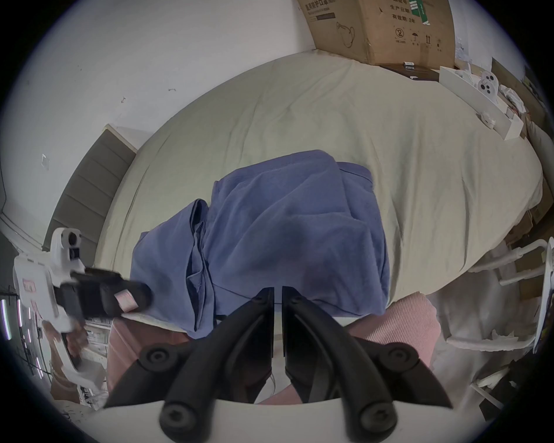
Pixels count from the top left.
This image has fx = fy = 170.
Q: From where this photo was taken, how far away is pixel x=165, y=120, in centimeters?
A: Approximately 87.0 cm.
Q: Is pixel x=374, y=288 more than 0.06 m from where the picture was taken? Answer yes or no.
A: Yes
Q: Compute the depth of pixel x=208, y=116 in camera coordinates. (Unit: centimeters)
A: I'd say 47.5 cm.
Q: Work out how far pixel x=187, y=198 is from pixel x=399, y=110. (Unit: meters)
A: Best guess: 0.446 m.
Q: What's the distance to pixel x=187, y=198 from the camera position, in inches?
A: I'd say 11.6 in.
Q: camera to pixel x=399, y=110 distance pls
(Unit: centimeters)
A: That's 20.9 cm.
